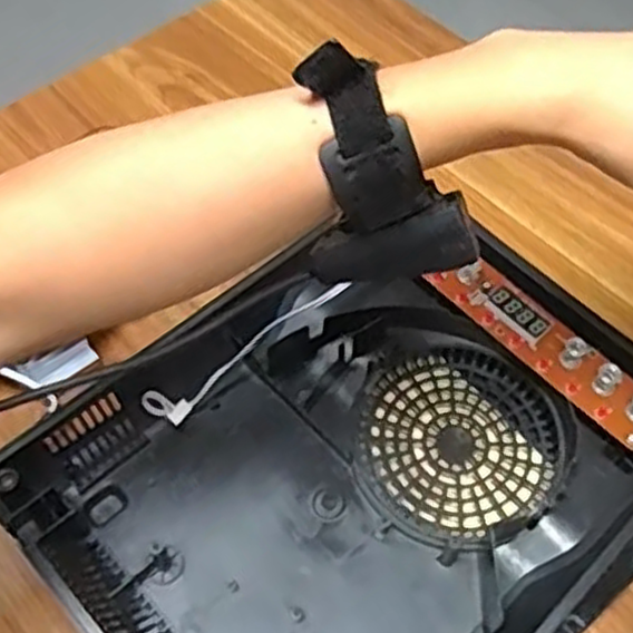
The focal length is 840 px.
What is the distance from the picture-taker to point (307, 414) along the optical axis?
1.737 feet

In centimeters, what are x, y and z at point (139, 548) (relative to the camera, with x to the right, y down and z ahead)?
(-9.9, 13.0, 48.3)

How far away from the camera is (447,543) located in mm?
487

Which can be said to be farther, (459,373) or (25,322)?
(459,373)

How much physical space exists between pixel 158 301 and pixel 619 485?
30.4 cm

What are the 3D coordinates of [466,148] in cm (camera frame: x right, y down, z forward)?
(5.9, -6.6, 32.1)

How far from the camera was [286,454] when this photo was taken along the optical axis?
516 millimetres

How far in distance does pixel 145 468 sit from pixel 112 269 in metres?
0.219

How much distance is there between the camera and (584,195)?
66.2 cm

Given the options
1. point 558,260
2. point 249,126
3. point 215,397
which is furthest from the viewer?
point 558,260

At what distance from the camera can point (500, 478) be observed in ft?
1.672

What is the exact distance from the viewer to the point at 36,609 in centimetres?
49.1

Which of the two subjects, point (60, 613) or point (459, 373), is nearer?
point (60, 613)

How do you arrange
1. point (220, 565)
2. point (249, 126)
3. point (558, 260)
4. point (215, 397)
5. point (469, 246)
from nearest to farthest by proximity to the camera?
point (249, 126) < point (469, 246) < point (220, 565) < point (215, 397) < point (558, 260)

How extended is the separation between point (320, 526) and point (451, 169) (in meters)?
0.315

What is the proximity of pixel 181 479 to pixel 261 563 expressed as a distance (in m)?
0.071

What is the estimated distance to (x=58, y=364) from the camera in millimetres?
563

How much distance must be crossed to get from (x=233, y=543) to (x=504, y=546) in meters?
0.155

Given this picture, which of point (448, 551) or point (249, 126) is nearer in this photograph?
point (249, 126)

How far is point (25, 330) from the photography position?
0.338 metres

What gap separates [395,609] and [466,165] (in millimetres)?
359

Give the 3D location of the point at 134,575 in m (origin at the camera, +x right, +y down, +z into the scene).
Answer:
(-0.100, 0.142, 0.473)

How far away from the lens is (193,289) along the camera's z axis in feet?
1.155
